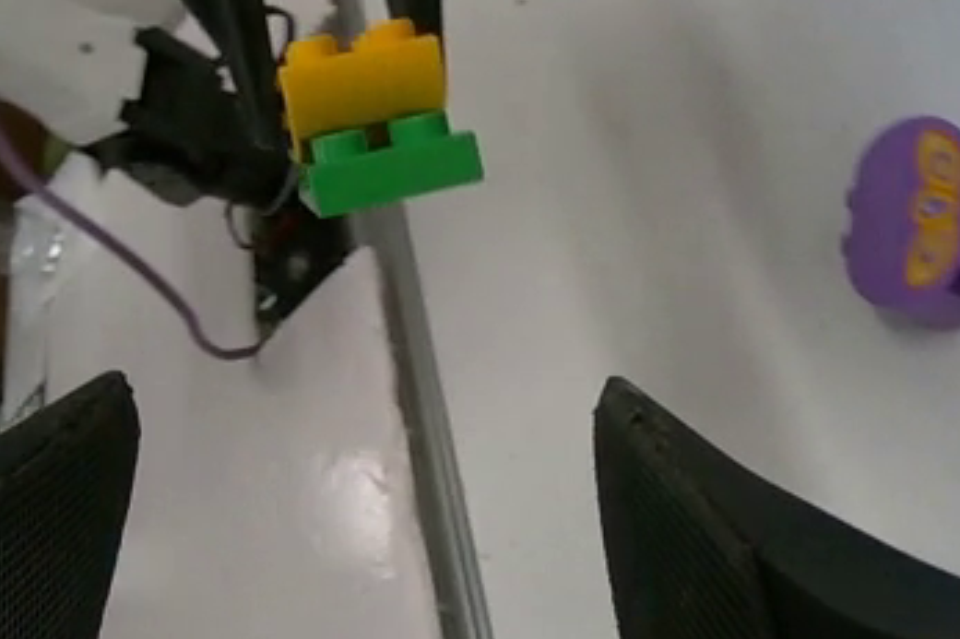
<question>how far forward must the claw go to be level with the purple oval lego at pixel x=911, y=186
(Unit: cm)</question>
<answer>About 16 centimetres</answer>
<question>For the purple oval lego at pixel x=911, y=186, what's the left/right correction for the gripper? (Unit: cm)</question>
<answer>16 centimetres right</answer>
